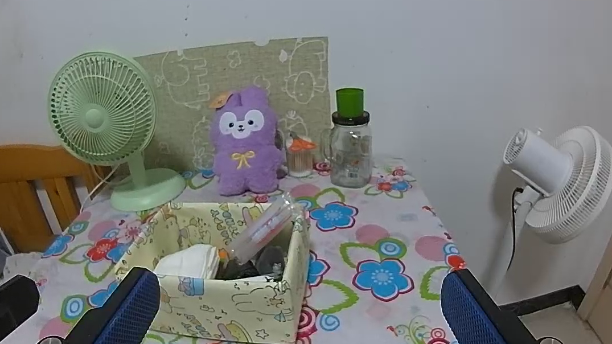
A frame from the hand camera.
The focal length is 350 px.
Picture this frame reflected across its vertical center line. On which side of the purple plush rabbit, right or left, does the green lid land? Left.
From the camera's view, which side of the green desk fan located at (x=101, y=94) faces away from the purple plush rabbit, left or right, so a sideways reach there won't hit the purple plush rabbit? Left.
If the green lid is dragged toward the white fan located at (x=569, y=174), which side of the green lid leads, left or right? Right.
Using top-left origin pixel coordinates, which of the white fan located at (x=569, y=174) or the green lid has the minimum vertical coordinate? The green lid.
